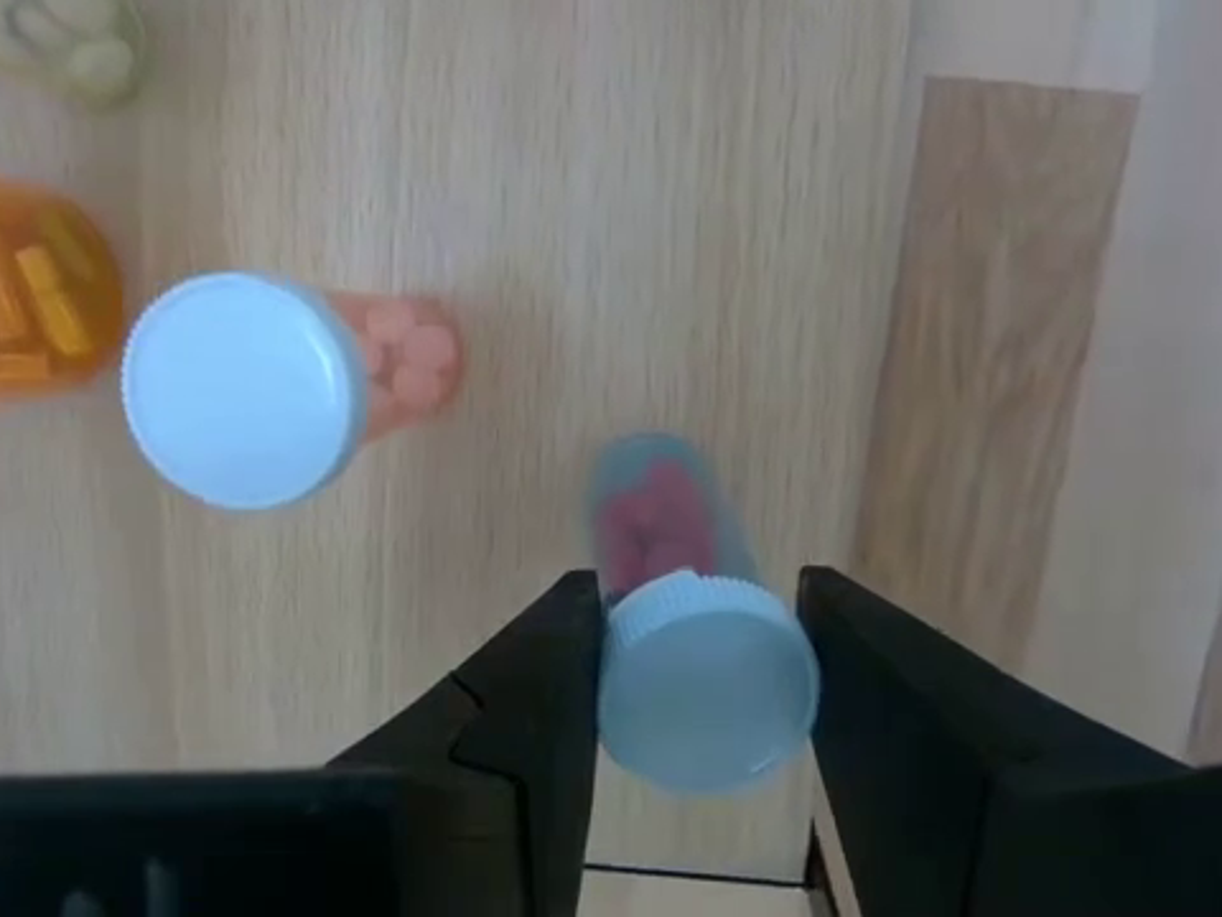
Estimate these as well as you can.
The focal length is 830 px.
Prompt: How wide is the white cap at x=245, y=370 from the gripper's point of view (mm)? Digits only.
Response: 26

